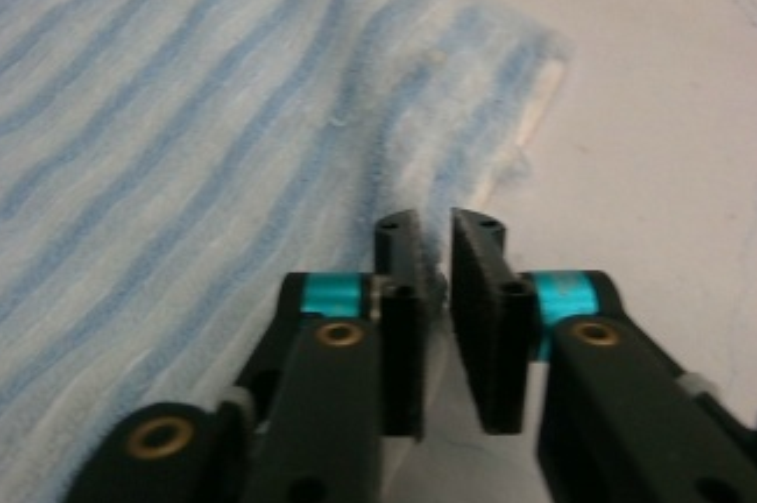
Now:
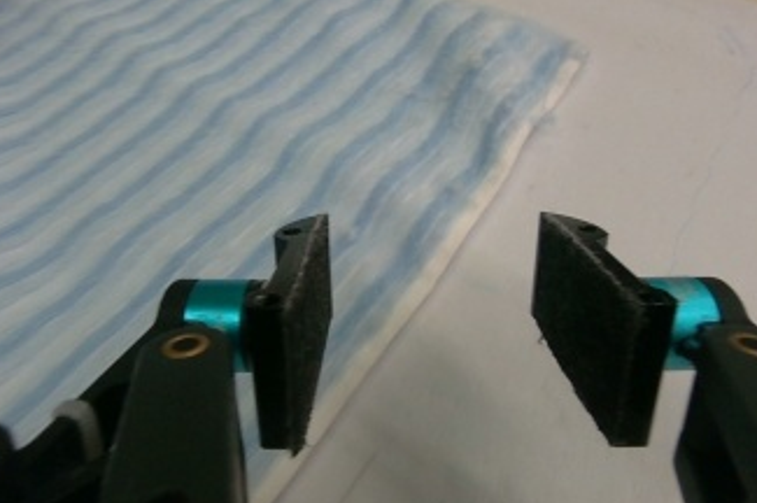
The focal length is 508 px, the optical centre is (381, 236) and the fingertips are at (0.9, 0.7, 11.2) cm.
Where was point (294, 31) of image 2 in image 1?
[141, 26]
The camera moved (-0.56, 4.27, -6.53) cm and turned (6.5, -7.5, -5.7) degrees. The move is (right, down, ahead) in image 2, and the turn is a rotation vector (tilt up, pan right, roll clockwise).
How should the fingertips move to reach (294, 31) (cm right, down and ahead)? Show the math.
Same point in image 1: (141, 26)
Lens distortion: small
Without the rotation = (141, 26) rotated by (-6.5, 7.5, 5.7) degrees = (243, 81)
Parallax in x = 243 - 294 = -51 px
Pixels from centre = 243 - 381 = -138 px
Depth = (focal length · move right - pixels from centre · move ahead) / parallax = (508 · (-0.56) - (-138) · (-6.53)) / (-51) = (-284.48 - 901.14) / (-51) = -1185.62 / (-51) = 23.2 cm
Right of the camera = (x - centre x) · depth / focal length = (294 - 381) · 23.2 / 508 = -4.0 cm
Down from the camera = (y - centre y) · depth / focal length = (31 - 236) · 23.2 / 508 = -9.4 cm
Offset = (right, down, depth) - fingertips = (-4.0, -9.4, 23.2) - (0.9, 0.7, 11.2) = (-4.9, -10.1, 12.0) cm
Would the fingertips close on that exact spot? no
